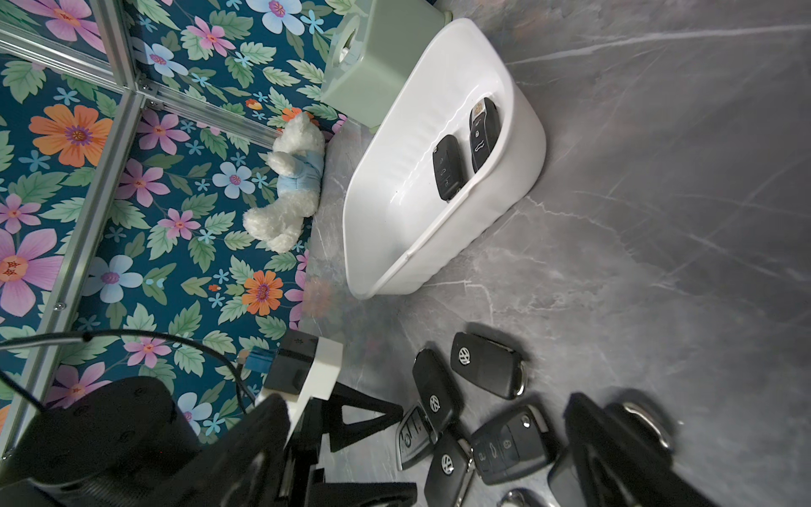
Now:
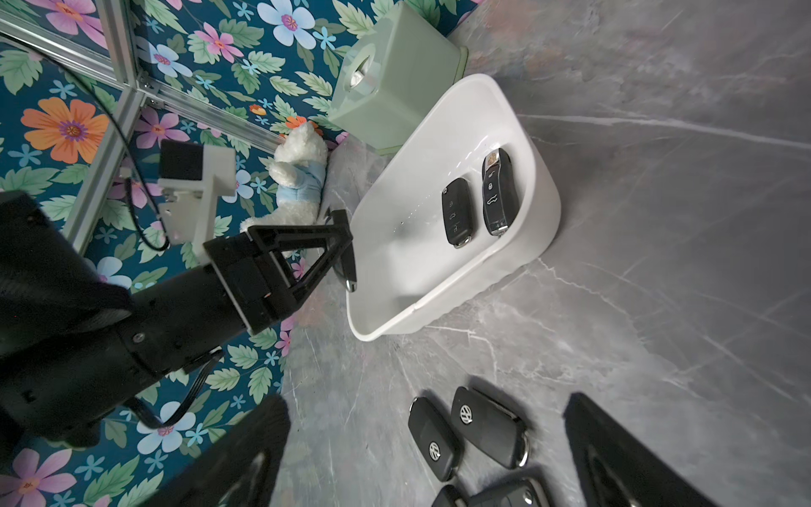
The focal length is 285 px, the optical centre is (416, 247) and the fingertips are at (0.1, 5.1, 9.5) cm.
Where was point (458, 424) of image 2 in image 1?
[457, 368]
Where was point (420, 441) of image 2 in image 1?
[422, 394]
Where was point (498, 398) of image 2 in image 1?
[495, 338]
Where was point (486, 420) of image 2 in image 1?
[483, 357]
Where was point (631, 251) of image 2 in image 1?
[616, 169]
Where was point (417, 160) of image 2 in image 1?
[407, 123]
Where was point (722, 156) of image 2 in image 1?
[699, 58]
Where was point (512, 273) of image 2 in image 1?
[502, 214]
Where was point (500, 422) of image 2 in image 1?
[497, 356]
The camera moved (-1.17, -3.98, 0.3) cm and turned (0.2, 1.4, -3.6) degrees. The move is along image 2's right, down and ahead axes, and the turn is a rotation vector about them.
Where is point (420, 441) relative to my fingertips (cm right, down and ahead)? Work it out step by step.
Match in image 1: (422, 394)
Lens distortion: small
With the camera's turn undone = (422, 394) rotated by (-0.2, -1.4, 3.6) degrees = (406, 395)
Parallax in y = 395 - 441 = -46 px
Pixels from centre = 395 - 247 = 148 px
Depth = (focal length * move down - pixels from centre * move ahead) / parallax = (285 * (-3.98) - 148 * 0.3) / (-46) = (-1134.3 - 44.4) / (-46) = -1178.7 / (-46) = 25.6 cm
Right of the camera ~ 0.3 cm
Down from the camera ~ 16.3 cm
Offset = (right, down, depth) - fingertips = (0.3, 16.3, 25.6) - (0.1, 5.1, 9.5) = (0.2, 11.2, 16.1) cm
If I closed now, would that point be between the fingertips? no
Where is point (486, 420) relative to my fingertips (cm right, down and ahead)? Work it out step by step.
Match in image 1: (483, 357)
Lens distortion: small, but non-square pixels can throw off triangulation
Estimated depth ~ 21.5 cm
Right of the camera ~ 5.2 cm
Down from the camera ~ 12.2 cm
Offset = (right, down, depth) - fingertips = (5.2, 12.2, 21.5) - (0.1, 5.1, 9.5) = (5.1, 7.1, 12.0) cm
If I closed now, would that point be between the fingertips? no
